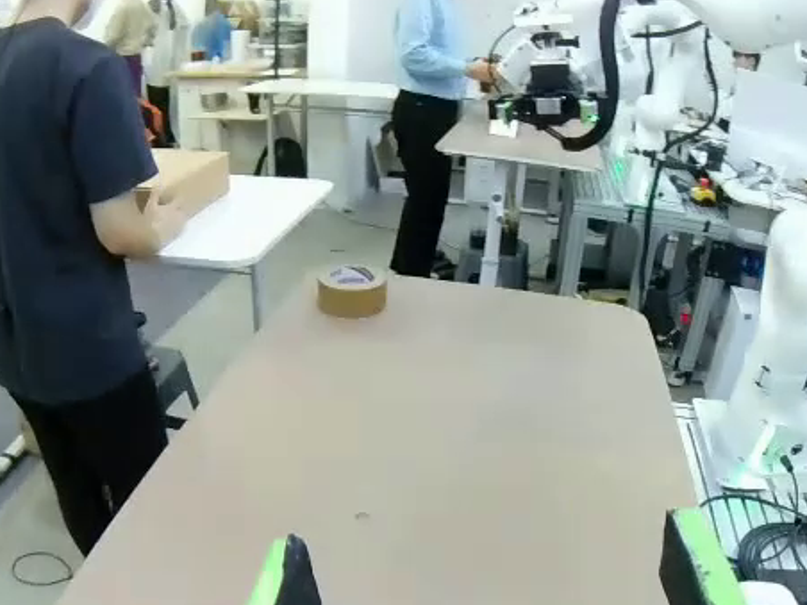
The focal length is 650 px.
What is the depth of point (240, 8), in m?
4.879
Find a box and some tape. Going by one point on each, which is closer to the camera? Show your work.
Box: pixel (191, 177), depth: about 132.5 cm
Tape: pixel (350, 290), depth: about 95.7 cm
Compare the depths: 95.7 < 132.5
Answer: tape
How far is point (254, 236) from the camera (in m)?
1.281
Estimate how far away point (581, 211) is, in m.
2.294
